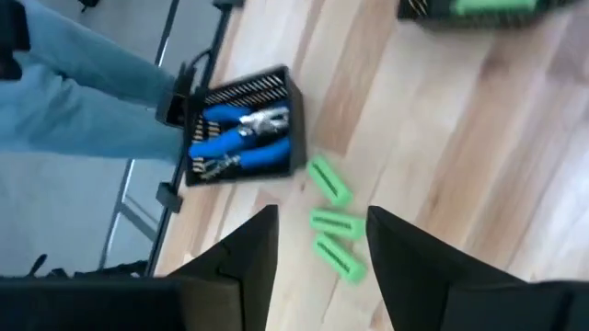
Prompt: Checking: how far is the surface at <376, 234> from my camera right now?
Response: 9 centimetres

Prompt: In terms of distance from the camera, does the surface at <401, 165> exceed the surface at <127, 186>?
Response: No

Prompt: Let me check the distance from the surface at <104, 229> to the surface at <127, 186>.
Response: 32 centimetres

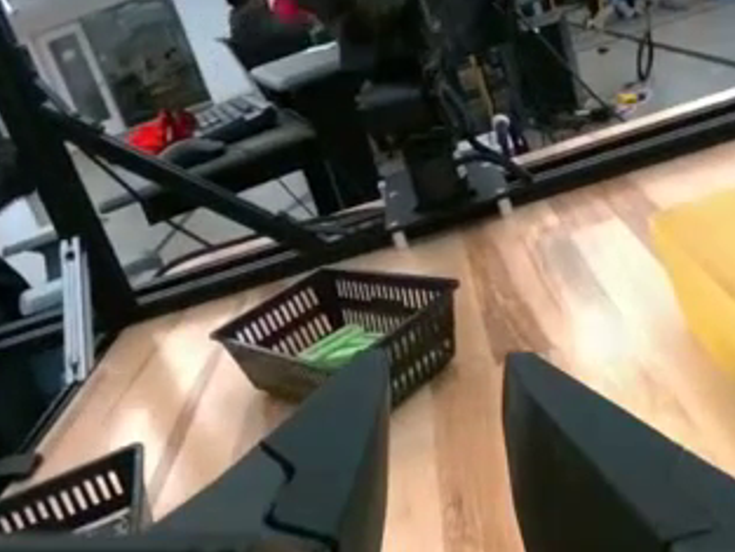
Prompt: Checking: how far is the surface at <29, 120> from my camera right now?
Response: 73 centimetres

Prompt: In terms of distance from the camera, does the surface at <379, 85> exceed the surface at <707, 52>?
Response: No

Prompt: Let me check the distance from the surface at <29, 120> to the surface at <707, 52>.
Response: 476 centimetres

